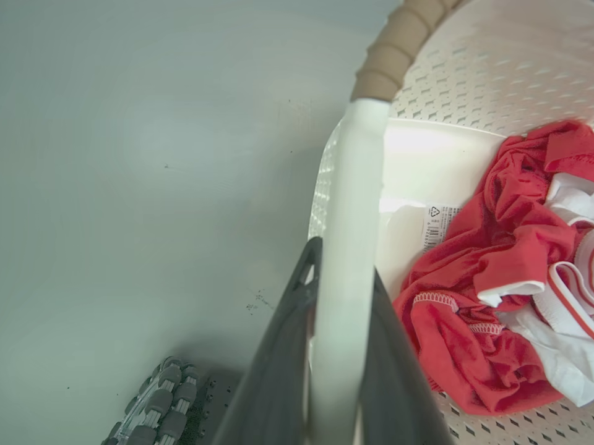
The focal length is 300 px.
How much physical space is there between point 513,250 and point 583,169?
77mm

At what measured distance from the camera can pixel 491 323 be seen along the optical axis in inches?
6.54

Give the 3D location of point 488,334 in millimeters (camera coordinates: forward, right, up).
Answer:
(163, 113, -66)

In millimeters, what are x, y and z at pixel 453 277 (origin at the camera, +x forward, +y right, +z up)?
(178, 98, -35)

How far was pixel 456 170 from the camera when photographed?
0.21 metres

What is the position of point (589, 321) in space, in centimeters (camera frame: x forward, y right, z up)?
(14.6, 16.5, -5.6)

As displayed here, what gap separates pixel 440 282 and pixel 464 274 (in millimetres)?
16

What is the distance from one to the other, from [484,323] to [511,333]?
0.058 feet

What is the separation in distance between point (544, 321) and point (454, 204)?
9.5 centimetres

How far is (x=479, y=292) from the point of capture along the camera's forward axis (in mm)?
162

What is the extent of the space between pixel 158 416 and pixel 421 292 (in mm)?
304

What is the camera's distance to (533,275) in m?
0.15

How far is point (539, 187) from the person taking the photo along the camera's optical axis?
0.597 ft

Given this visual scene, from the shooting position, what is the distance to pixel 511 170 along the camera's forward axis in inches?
7.35

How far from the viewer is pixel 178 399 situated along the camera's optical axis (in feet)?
1.14

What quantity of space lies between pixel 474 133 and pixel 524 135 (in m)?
0.03

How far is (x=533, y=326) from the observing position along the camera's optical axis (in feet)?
0.52

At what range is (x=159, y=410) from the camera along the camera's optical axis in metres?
0.32
